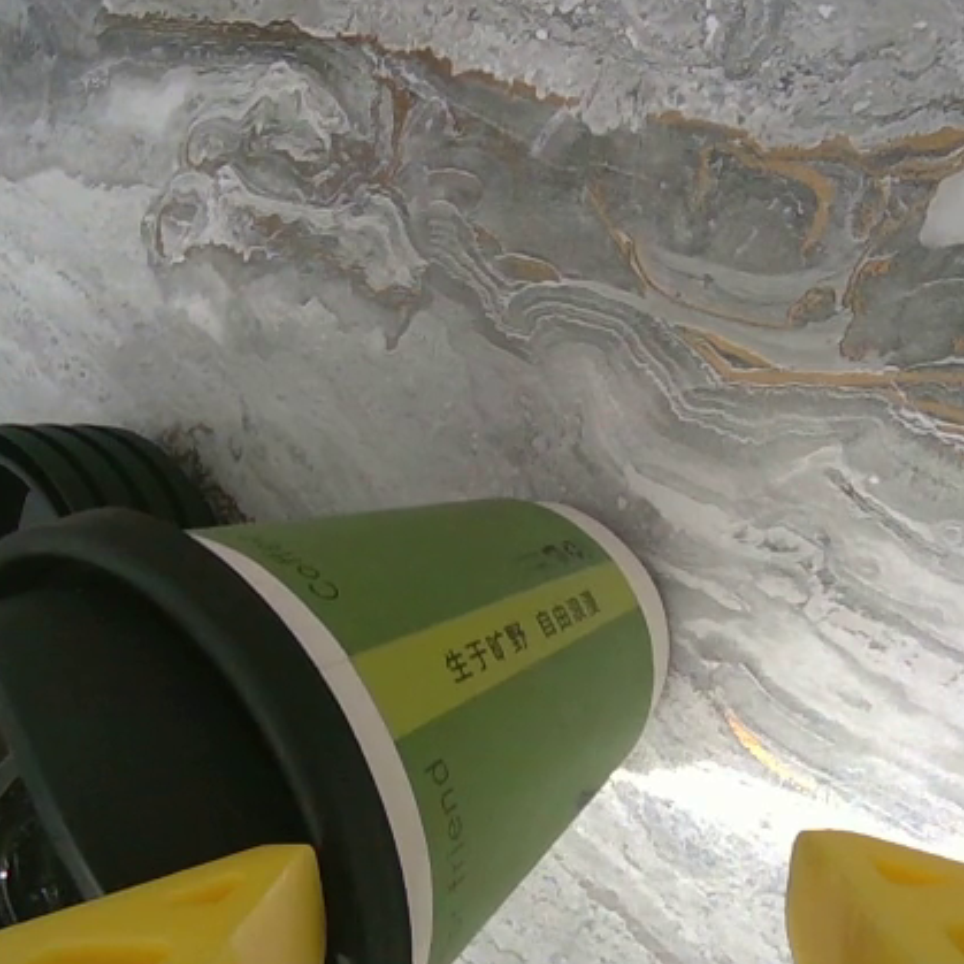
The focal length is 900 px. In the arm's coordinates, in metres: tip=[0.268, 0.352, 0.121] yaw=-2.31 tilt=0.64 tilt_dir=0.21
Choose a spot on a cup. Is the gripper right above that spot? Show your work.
Cup: pixel (472, 677)
Going straight down, the gripper lands at: (818, 670)
Gap right in the image: about -0.023 m
Gap up in the image: about 0.015 m
Image right, in the arm's axes = (cos(yaw), sin(yaw)) = (cos(-2.31), sin(-2.31)) = (-0.674, -0.739)
Image up, in the arm's axes = (-sin(yaw), cos(yaw)) = (0.739, -0.674)
Move = gap right * image right + gap up * image up = -0.023 * (-0.674, -0.739) + 0.015 * (0.739, -0.674) = (0.027, 0.007) m
Target = tip + move = (0.268, 0.352) + (0.027, 0.007) = (0.295, 0.359) m
Length of the move = sqrt(0.027^2 + 0.007^2) = 0.028 m
Lined up (within 0.02 m)? 0.028 >= 0.02, so no
